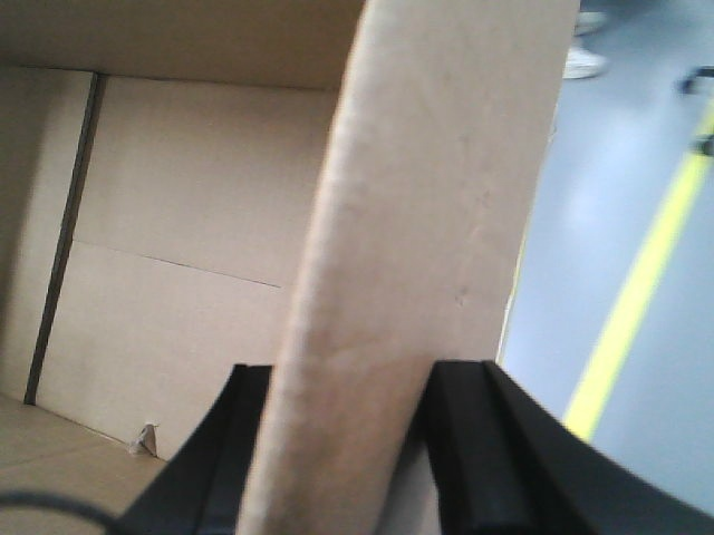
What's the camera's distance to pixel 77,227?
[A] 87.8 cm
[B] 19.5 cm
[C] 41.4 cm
[C]
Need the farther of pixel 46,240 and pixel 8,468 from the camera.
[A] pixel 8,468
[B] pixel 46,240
[B]
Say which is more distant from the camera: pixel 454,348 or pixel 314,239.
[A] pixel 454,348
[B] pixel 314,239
[A]
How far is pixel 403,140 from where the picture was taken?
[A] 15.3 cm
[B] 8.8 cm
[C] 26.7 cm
[B]
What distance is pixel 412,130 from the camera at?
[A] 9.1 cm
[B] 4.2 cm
[A]
